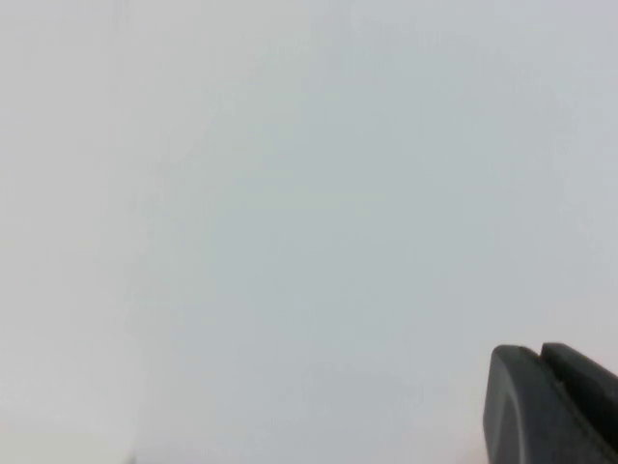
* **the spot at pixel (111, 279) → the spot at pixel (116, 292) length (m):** 0.014
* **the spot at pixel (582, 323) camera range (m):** 0.569
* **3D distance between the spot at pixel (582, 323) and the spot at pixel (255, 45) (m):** 0.406
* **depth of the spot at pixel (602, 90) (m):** 0.510
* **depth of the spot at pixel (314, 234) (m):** 0.571
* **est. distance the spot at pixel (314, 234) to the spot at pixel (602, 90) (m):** 0.284
